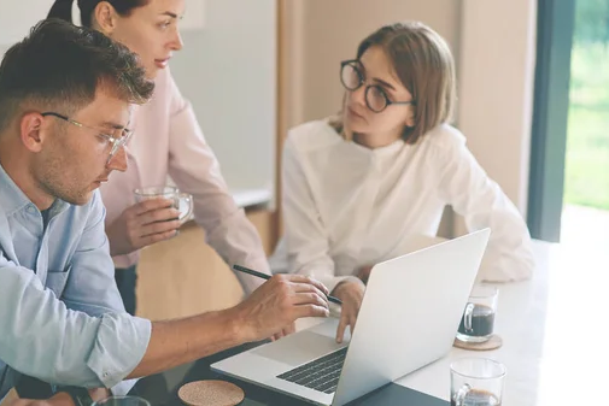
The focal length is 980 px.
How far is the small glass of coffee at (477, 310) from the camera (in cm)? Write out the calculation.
Endpoints: (488, 285), (472, 342)
Actual size ≈ 11.6 cm
Size in pixels = √((488 − 472)² + (342 − 285)²) = 59 px
Depth = focal length × actual size ÷ size in pixels = 980 × 11.6 ÷ 59 = 192.7 cm
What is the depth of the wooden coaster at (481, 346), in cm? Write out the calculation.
Endpoints: (453, 346), (502, 341)
Actual size ≈ 9.5 cm
Size in pixels = √((502 − 453)² + (346 − 341)²) = 49 px
Depth = focal length × actual size ÷ size in pixels = 980 × 9.5 ÷ 49 = 190.0 cm
